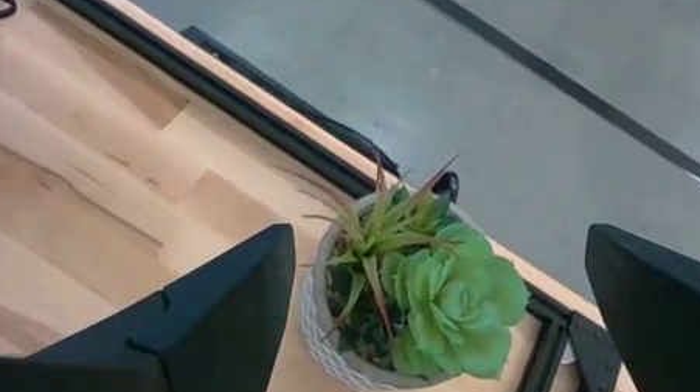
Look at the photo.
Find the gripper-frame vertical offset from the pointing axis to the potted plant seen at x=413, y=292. down 12.3 centimeters
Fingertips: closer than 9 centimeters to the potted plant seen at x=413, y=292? no
